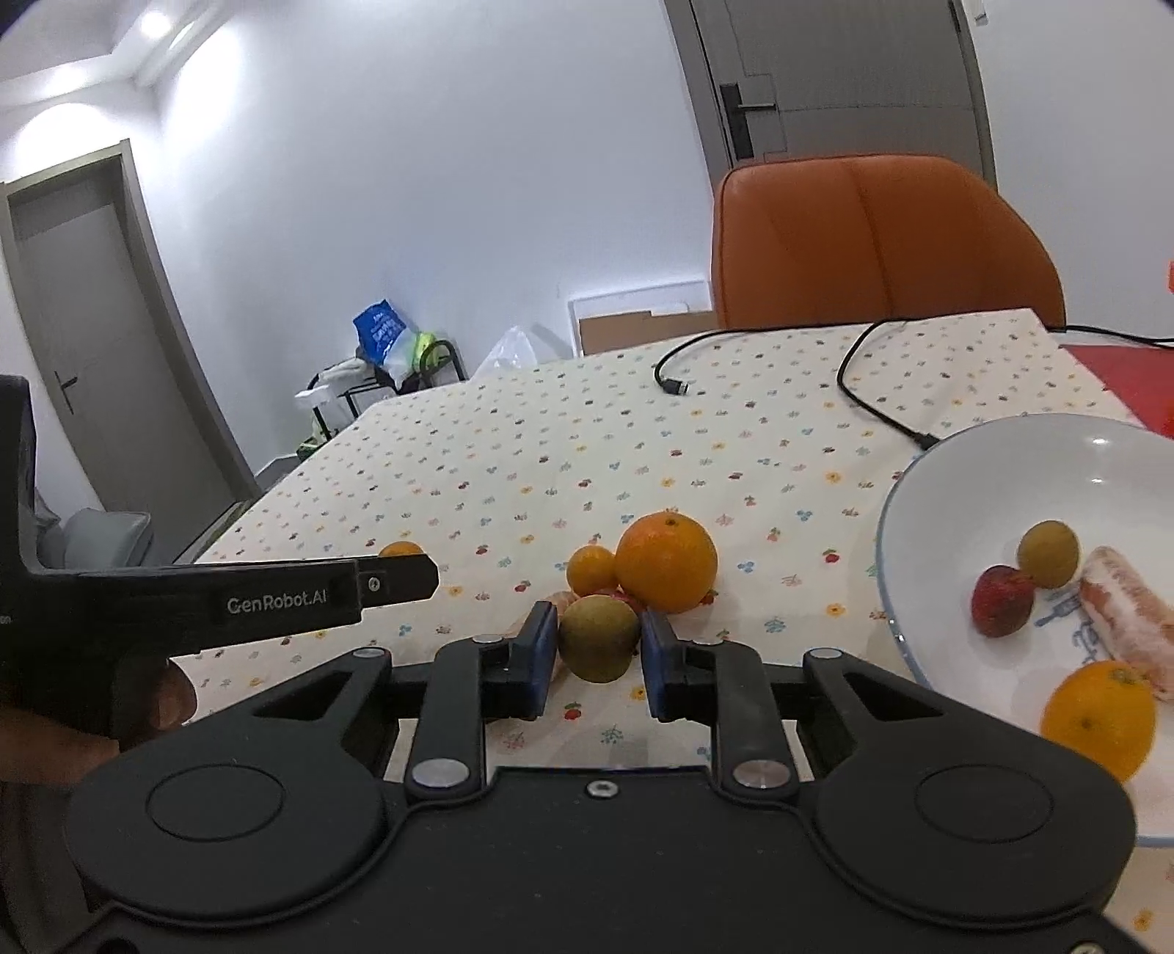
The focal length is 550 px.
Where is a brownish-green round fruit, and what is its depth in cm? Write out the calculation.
Position in the image: (601, 627)
Opposite edges: (582, 679), (611, 597)
Apparent span = √((611 − 582)² + (679 − 597)²) = 87 px
Real span ≈ 2.1 cm
Distance = focal length × real span / apparent span = 550 × 2.1 / 87 = 13.3 cm
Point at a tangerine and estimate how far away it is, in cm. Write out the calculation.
Position in the image: (666, 558)
Opposite edges: (621, 538), (712, 583)
Apparent span = √((712 − 621)² + (583 − 538)²) = 102 px
Real span ≈ 4.1 cm
Distance = focal length × real span / apparent span = 550 × 4.1 / 102 = 22.1 cm
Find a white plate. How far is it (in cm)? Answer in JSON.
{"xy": [960, 511], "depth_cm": 18.8}
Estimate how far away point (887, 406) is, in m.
0.31
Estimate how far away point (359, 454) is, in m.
0.46
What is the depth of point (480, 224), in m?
1.64
